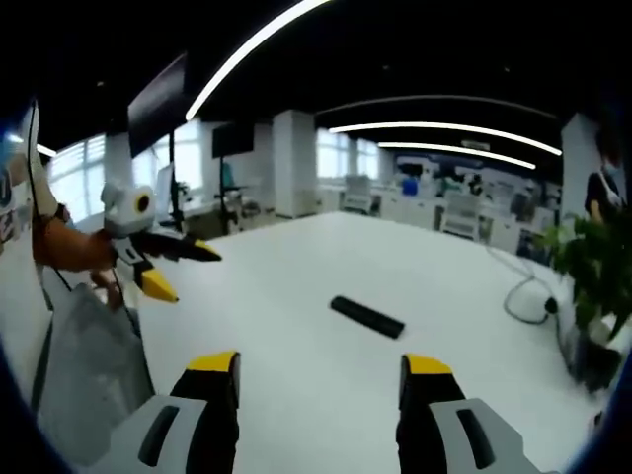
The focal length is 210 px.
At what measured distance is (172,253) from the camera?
256 millimetres

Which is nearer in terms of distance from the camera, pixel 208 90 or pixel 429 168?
pixel 208 90

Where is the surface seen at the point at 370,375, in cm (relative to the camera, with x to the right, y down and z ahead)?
(7.5, 17.0, 24.9)

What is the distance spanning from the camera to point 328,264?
0.600m

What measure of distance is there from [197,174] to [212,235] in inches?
83.39

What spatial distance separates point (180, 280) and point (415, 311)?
0.581 meters

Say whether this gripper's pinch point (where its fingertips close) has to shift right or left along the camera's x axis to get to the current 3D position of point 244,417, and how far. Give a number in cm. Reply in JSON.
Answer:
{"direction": "left", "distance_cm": 9.8}

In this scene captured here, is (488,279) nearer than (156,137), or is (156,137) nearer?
(488,279)

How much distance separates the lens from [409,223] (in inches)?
106.18

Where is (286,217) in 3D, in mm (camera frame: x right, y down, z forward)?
(-649, -773, 4433)

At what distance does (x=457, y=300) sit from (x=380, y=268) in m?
0.239

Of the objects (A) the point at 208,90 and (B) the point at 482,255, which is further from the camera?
(A) the point at 208,90

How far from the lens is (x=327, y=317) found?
375mm

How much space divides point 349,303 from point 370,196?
296.7cm

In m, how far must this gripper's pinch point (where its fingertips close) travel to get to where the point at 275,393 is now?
0.168

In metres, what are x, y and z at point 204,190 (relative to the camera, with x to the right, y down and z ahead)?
(-2.187, -1.242, 3.534)

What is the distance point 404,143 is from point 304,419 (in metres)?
5.443

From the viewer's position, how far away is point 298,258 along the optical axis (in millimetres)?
634

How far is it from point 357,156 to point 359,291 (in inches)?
206.87

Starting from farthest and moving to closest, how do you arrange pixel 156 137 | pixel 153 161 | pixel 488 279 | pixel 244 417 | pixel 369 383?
pixel 153 161 > pixel 156 137 > pixel 488 279 > pixel 369 383 > pixel 244 417

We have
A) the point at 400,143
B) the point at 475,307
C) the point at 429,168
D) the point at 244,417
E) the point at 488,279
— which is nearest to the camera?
the point at 244,417

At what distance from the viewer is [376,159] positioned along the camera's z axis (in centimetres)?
488.9

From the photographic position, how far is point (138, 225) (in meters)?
0.204

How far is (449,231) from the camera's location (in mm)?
2292

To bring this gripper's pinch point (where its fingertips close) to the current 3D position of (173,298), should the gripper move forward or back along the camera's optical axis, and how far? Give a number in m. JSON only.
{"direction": "forward", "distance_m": 0.043}

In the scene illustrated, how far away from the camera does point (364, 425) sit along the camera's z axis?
6.97 inches

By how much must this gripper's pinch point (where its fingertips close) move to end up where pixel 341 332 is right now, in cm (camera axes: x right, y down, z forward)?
(3.0, 7.9, 21.0)
